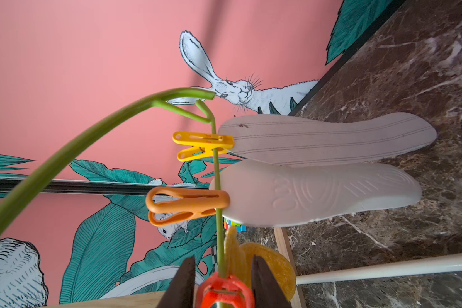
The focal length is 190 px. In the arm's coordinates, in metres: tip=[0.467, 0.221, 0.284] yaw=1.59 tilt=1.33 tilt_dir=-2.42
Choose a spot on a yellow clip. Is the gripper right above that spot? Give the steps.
Yellow clip: pixel (211, 144)
Spot straight below the gripper: (227, 264)
Error right in the image: about -0.013 m
Error up in the image: about 0.068 m
Image right, in the arm's axes = (cos(yaw), sin(yaw)) = (cos(1.59), sin(1.59)) = (-0.019, 1.000)
Image up, in the arm's axes = (-sin(yaw), cos(yaw)) = (-1.000, -0.019)
Move = error right * image right + error up * image up = -0.013 * (-0.019, 1.000) + 0.068 * (-1.000, -0.019) = (-0.068, -0.014) m
Target = tip + move = (0.467, 0.221) + (-0.068, -0.014) = (0.399, 0.207) m
Distance to move = sqrt((-0.068)^2 + (-0.014)^2) = 0.069 m
Lined up (within 0.02 m)? 0.069 >= 0.02, so no
